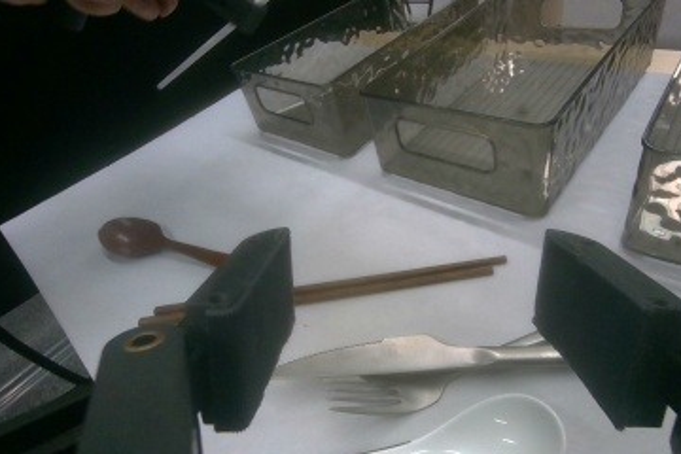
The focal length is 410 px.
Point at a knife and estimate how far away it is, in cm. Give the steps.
Position in the image: (407, 354)
Opposite edges: (415, 335), (417, 371)
Size in the image = √((417 - 415)² + (371 - 335)²) = 36 px
True size ≈ 1.9 cm
Distance = focal length × true size / size in the image = 410 × 1.9 / 36 = 21.6 cm
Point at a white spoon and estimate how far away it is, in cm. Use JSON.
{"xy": [509, 424], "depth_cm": 18.5}
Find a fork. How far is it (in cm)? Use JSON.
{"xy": [394, 392], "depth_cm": 21.6}
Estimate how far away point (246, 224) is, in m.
0.36
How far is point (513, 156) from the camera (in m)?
0.26
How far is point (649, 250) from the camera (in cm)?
24.1
